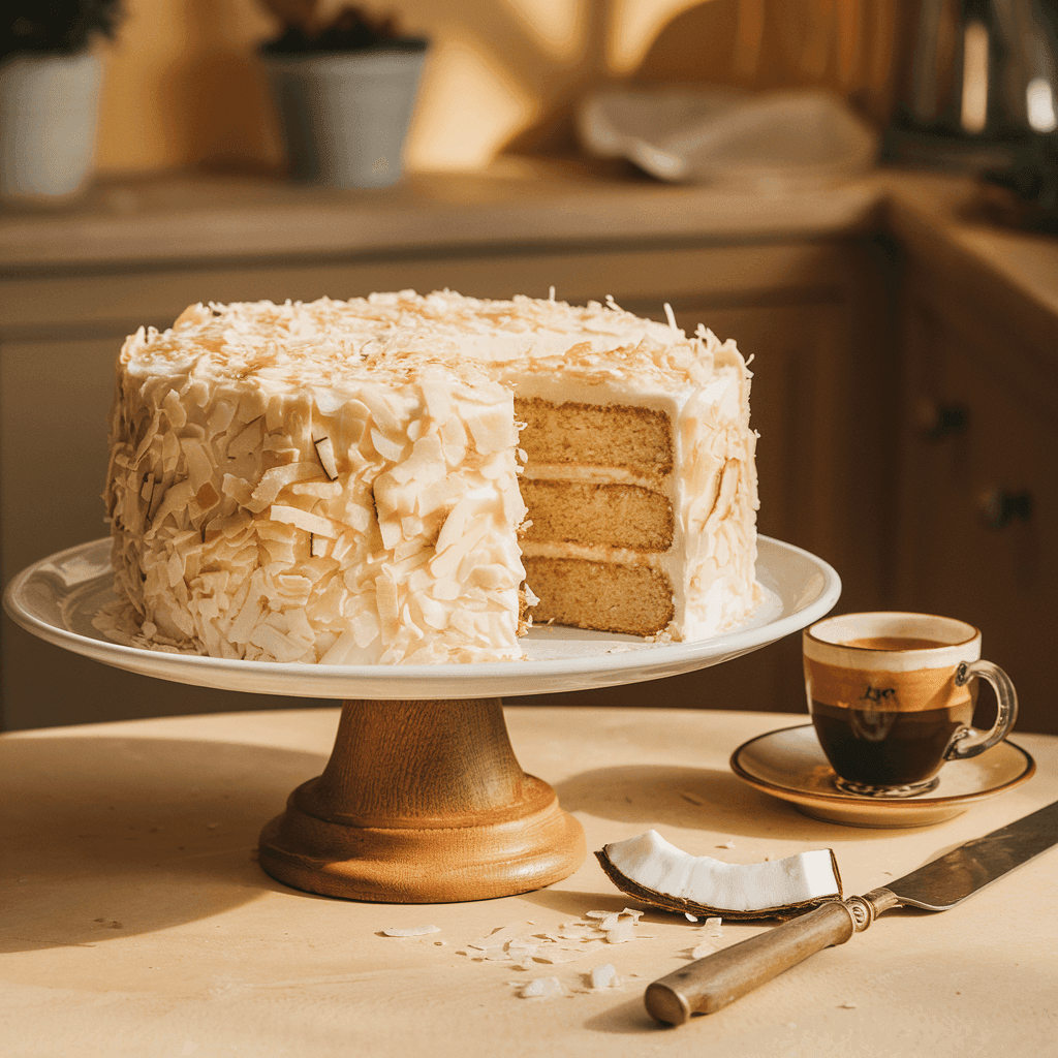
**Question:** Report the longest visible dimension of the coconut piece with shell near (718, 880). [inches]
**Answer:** 3.3 inches

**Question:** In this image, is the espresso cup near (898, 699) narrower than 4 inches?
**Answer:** yep

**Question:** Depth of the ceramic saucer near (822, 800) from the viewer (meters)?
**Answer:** 0.946 meters

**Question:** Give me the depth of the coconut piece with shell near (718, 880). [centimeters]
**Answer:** 88.5 centimeters

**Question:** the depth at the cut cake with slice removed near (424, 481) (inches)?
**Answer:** 35.1 inches

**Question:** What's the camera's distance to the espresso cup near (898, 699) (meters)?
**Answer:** 0.937 meters

